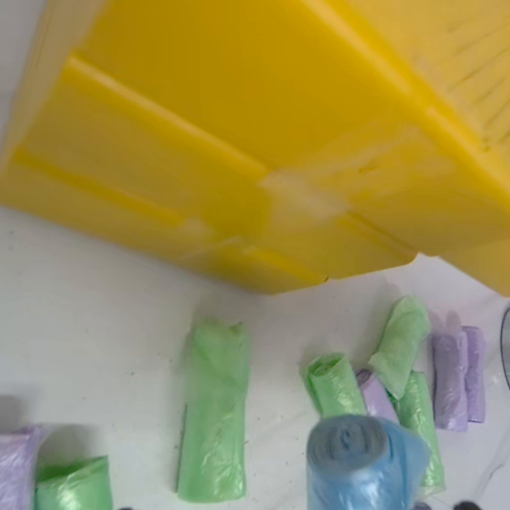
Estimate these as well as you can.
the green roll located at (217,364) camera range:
0.294 metres.
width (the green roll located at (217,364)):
0.038 metres.
